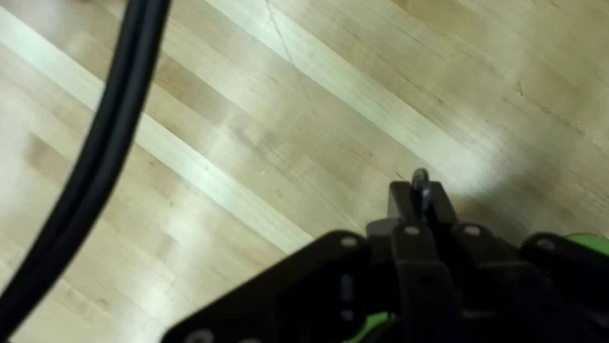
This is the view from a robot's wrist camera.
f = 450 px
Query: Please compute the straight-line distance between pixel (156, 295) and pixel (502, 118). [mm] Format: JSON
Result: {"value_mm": 330}
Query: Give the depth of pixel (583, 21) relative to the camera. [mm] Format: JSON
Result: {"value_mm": 294}
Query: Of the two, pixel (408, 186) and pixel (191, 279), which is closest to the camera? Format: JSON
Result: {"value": "pixel (408, 186)"}
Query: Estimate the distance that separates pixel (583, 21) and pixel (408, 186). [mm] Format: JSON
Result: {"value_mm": 229}
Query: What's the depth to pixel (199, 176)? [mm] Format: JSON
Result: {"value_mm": 382}
